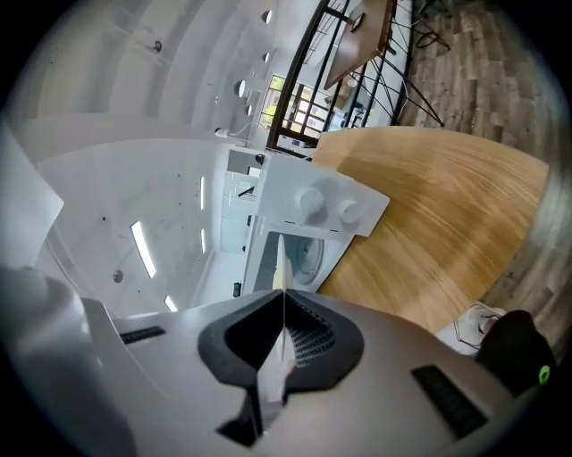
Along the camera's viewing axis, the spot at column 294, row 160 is 17.3 centimeters out.
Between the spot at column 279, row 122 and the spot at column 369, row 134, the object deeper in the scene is the spot at column 279, row 122.
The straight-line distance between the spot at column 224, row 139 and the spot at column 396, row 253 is 410.1 centimeters.
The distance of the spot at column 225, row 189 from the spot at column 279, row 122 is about 473.5 centimeters.
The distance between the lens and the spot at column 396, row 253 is 21.7 centimeters.
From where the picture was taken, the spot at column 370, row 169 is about 30.5 centimeters away.
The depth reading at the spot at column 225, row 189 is 493.0 centimeters.
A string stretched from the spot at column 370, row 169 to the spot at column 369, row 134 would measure 11.7 centimeters.
